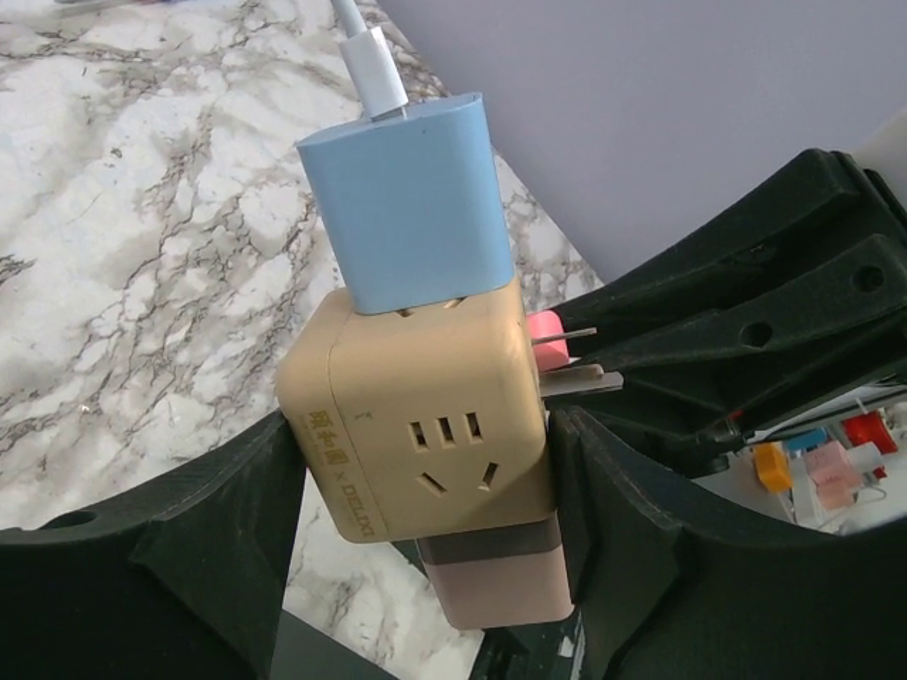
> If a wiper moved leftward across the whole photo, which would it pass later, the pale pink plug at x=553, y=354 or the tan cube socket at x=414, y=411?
the tan cube socket
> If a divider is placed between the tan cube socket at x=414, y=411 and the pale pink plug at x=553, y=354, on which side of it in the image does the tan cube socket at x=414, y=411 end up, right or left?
left
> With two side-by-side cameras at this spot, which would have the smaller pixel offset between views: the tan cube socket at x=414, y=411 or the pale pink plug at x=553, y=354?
the pale pink plug
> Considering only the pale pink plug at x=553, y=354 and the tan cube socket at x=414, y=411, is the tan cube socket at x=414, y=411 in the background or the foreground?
the foreground
